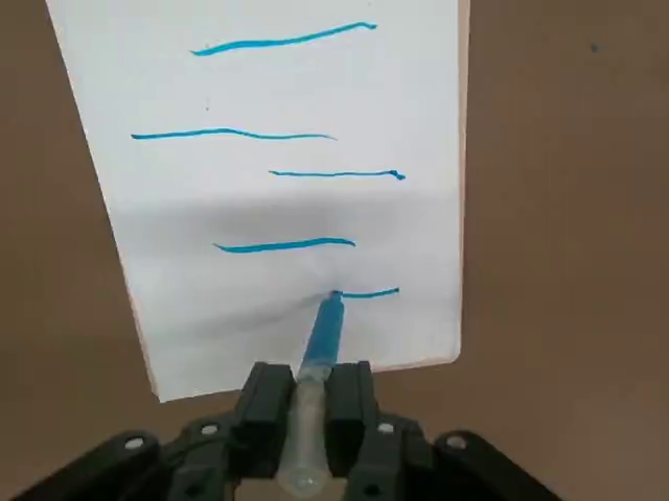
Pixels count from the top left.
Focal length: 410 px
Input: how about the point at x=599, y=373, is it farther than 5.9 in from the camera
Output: yep
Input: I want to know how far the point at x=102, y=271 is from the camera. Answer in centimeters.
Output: Around 25.1 cm.
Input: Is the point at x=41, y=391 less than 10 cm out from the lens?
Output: nope
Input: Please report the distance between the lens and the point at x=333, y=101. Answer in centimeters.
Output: 23.7 cm or so.
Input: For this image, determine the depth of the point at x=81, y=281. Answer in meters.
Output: I'd say 0.251 m.
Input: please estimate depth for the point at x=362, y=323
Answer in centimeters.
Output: Estimated at 28.3 cm.
